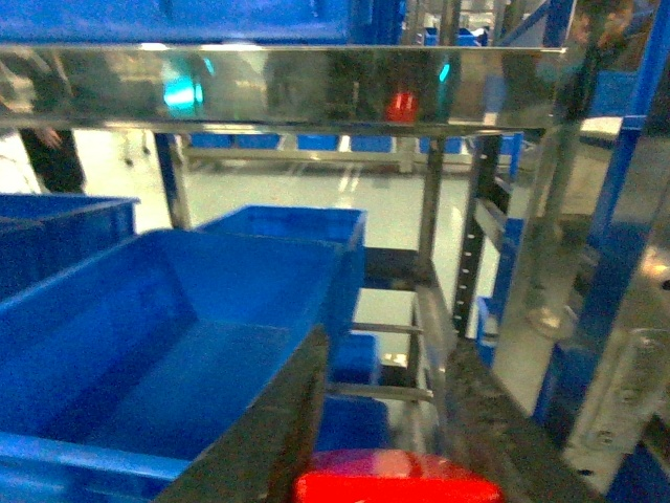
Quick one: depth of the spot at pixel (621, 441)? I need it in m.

0.351 m.

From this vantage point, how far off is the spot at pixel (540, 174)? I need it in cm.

23.4 cm.

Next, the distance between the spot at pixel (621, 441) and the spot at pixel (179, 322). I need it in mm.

627 mm.

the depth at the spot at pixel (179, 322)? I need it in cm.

71.2 cm.

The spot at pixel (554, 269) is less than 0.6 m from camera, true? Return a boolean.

True

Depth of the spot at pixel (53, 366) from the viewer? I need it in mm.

490 mm.

